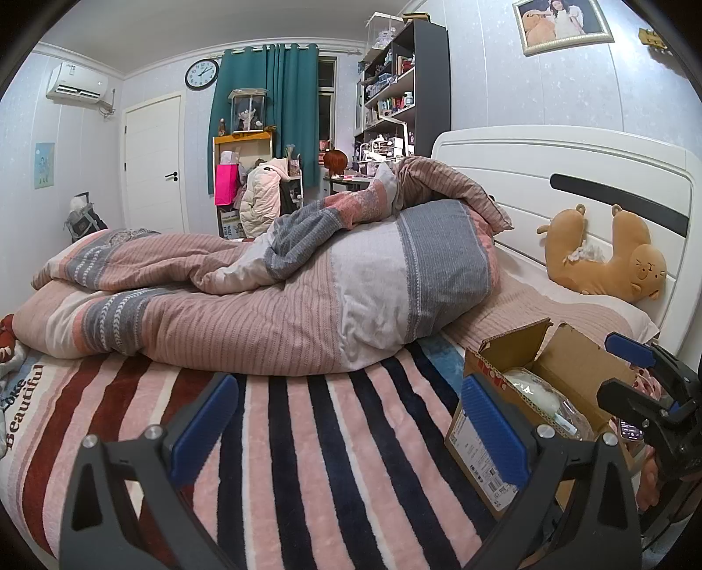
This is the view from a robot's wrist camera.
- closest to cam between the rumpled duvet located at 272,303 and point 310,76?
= rumpled duvet located at 272,303
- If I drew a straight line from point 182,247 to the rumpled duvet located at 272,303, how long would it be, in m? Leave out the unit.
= 0.361
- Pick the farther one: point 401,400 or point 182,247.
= point 182,247
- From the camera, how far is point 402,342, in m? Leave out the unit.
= 0.491
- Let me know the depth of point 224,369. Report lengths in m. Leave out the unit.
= 0.430
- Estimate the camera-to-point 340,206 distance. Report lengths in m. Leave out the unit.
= 0.543
